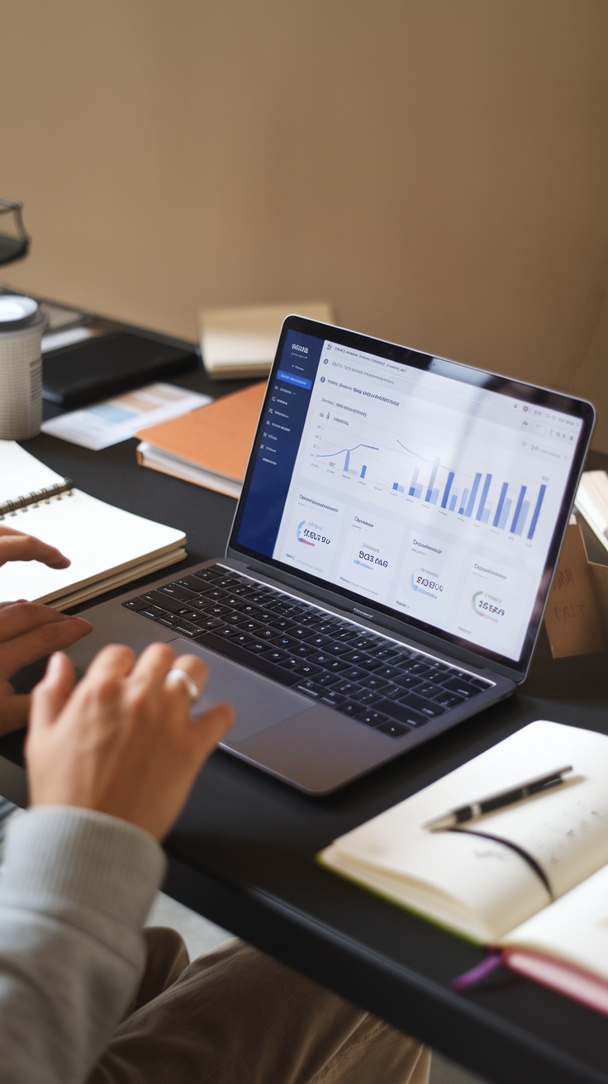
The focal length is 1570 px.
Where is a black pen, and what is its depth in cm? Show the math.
Location: (497, 800)
Opposite edges: (423, 827), (572, 770)
Apparent size = √((572 - 423)² + (827 - 770)²) = 160 px
Actual size ≈ 10.2 cm
Distance = focal length · actual size / apparent size = 1570 · 10.2 / 160 = 100.1 cm
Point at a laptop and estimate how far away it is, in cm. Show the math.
Location: (372, 554)
Opposite edges: (225, 749), (503, 376)
Apparent size = √((503 - 225)² + (749 - 376)²) = 465 px
Actual size ≈ 35.1 cm
Distance = focal length · actual size / apparent size = 1570 · 35.1 / 465 = 118.5 cm
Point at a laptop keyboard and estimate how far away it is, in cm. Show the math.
Location: (308, 649)
Opposite edges: (149, 591), (471, 698)
Apparent size = √((471 - 149)² + (698 - 591)²) = 339 px
Actual size ≈ 25.6 cm
Distance = focal length · actual size / apparent size = 1570 · 25.6 / 339 = 118.6 cm
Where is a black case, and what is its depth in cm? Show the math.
Location: (110, 367)
Opposite edges: (42, 379), (194, 351)
Apparent size = √((194 - 42)² + (379 - 351)²) = 155 px
Actual size ≈ 17.3 cm
Distance = focal length · actual size / apparent size = 1570 · 17.3 / 155 = 175.2 cm
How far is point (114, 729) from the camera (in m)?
0.962
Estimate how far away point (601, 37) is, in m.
2.175
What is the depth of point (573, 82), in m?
2.227
